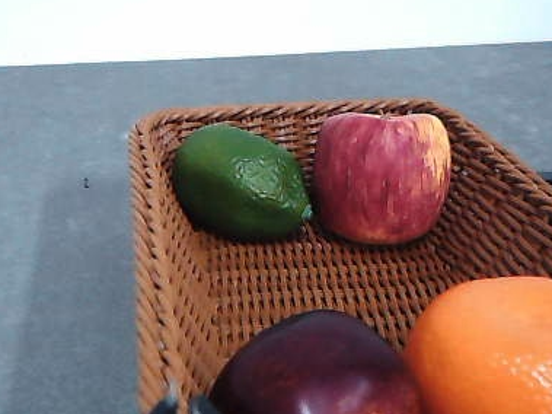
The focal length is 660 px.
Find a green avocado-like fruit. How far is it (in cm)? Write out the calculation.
Location: (239, 190)
Endpoints: (173, 161), (310, 211)
Size in the image = sqrt((310 - 173)^2 + (211 - 161)^2) = 146 px
True size ≈ 8.2 cm
Distance from the camera = focal length * true size / size in the image = 660 * 8.2 / 146 = 37.1 cm
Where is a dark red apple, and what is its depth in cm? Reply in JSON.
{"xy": [318, 394], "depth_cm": 19.7}
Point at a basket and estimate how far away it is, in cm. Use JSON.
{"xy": [207, 289], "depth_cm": 33.1}
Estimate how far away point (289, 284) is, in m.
0.34
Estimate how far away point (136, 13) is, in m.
0.68
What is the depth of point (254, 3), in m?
0.69
